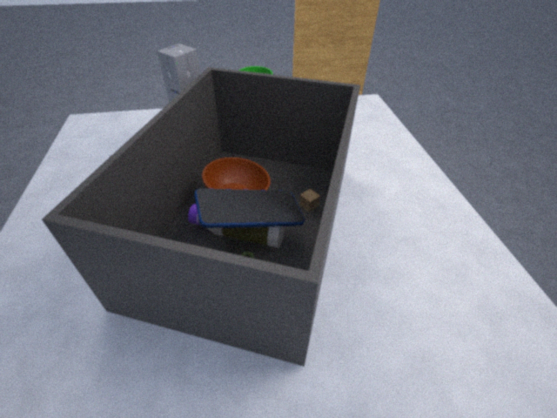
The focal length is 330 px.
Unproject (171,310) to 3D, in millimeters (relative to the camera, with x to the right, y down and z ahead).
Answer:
(-119, 113, 368)

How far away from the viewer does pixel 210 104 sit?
583 millimetres

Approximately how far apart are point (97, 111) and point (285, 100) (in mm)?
2011

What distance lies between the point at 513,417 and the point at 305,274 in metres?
0.29

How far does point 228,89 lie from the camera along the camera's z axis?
57.8cm

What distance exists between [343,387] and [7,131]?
2395 mm

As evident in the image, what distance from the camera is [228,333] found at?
1.217 ft

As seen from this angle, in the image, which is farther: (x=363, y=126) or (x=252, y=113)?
(x=363, y=126)

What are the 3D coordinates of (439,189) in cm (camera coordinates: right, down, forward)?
(29.4, -3.6, 60.3)

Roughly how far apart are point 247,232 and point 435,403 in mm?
301

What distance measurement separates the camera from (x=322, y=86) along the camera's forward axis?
0.53m

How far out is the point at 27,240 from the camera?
0.51m

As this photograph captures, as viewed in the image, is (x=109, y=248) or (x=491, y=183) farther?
(x=491, y=183)

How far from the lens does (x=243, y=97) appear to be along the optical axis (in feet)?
1.91

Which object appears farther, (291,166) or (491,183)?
(491,183)

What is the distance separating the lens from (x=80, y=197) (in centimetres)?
33.4

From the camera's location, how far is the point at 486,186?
5.313 ft
